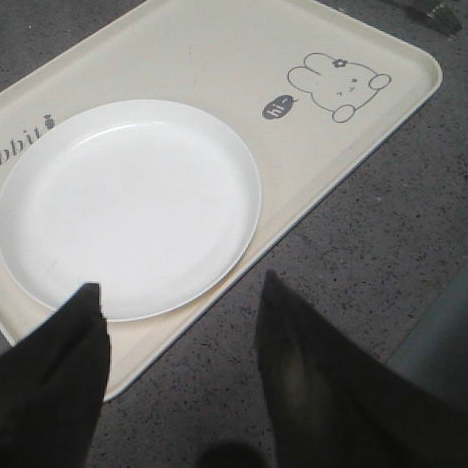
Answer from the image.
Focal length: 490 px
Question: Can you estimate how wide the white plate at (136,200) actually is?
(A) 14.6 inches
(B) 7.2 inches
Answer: (B) 7.2 inches

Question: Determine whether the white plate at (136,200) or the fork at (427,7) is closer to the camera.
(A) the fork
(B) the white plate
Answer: (B) the white plate

